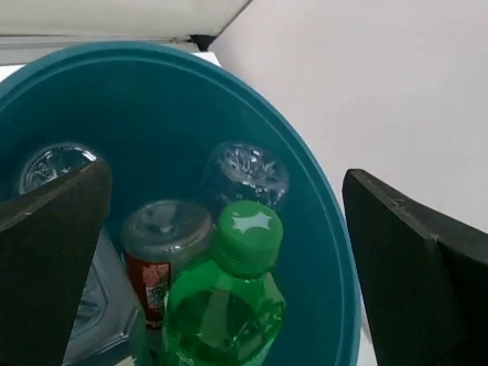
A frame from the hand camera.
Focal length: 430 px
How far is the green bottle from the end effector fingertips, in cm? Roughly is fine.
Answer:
8 centimeters.
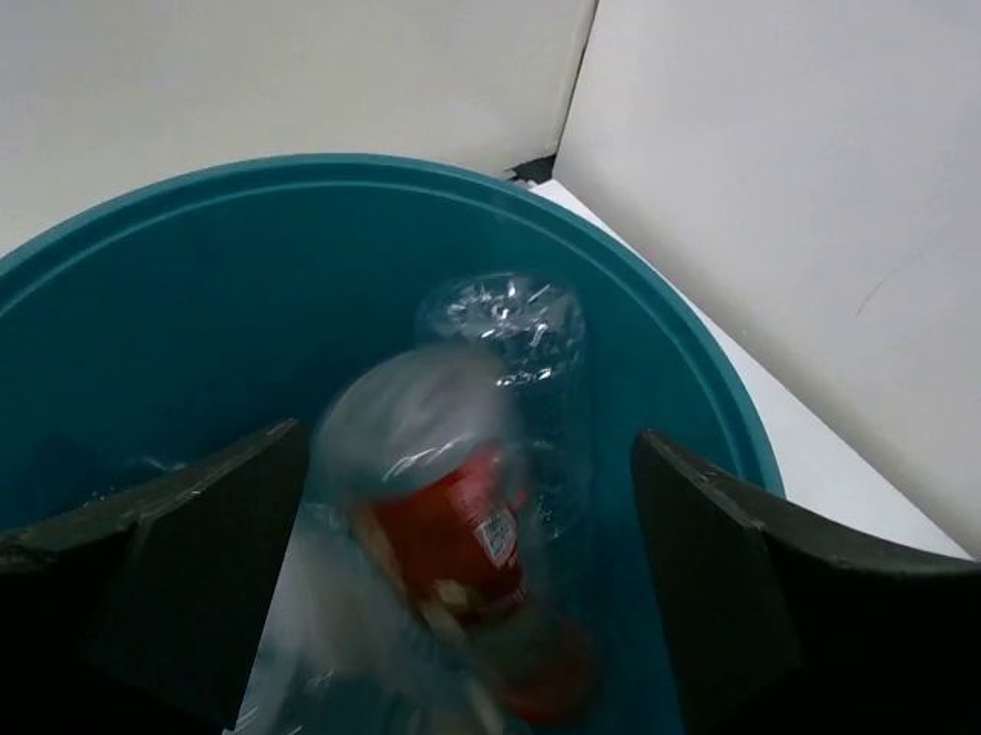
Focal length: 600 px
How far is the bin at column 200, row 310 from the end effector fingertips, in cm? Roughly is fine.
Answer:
15 centimeters.
